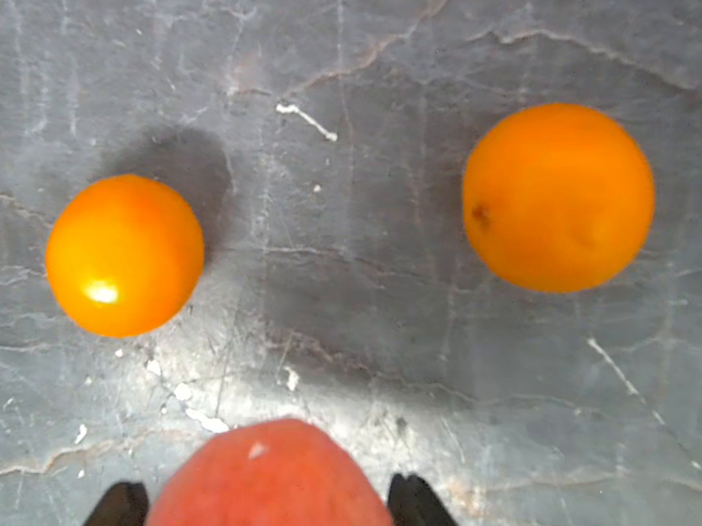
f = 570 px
- What's the range from the camera to the spot at x=518, y=221?
- 106 mm
- i need the depth for the spot at x=582, y=23
- 123 mm
- How far back from the lens is the spot at x=562, y=202?
- 103 mm
- Which is the closer of the two, the spot at x=455, y=328 or the spot at x=610, y=272?
- the spot at x=610, y=272
- How much distance separates the camera from the spot at x=288, y=230?
- 133 mm
